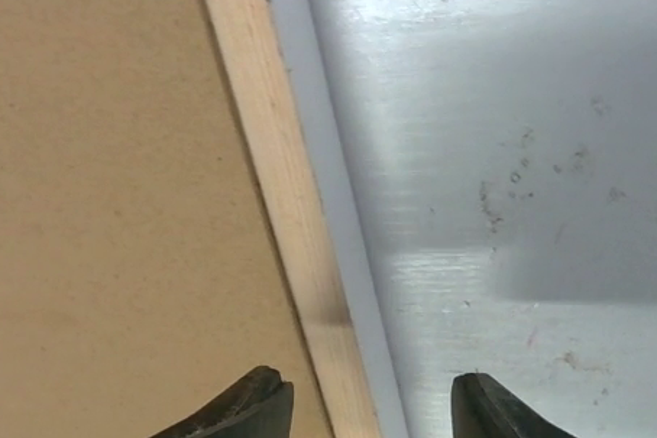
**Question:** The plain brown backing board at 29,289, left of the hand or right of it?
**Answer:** That's left.

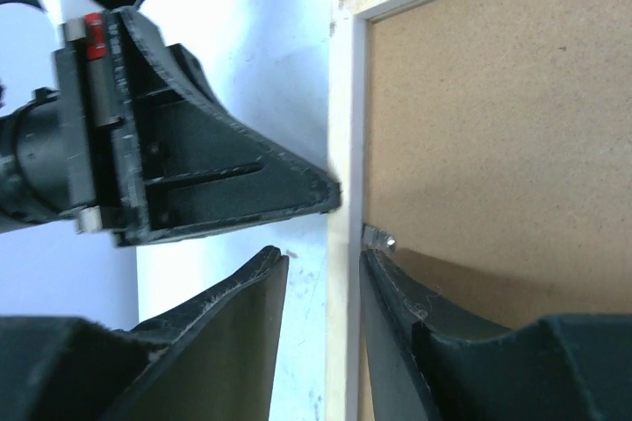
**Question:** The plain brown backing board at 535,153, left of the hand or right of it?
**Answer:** That's right.

